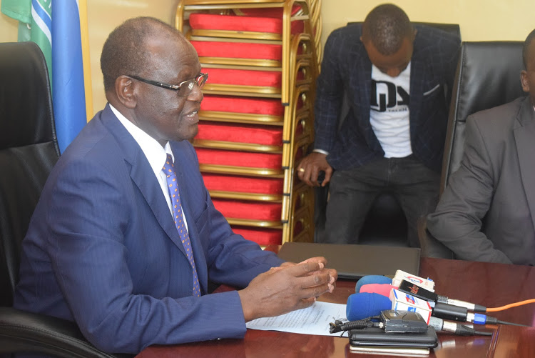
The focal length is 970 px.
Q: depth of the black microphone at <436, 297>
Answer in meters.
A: Looks like 1.72 meters.
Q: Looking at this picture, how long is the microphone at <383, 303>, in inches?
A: Looks like 10 inches.
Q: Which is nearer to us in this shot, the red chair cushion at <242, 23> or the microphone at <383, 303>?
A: The nearer one is the microphone.
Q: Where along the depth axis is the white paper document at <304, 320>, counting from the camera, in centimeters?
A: That's 172 centimeters.
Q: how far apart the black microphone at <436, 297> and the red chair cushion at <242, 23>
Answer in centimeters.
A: 183 centimeters
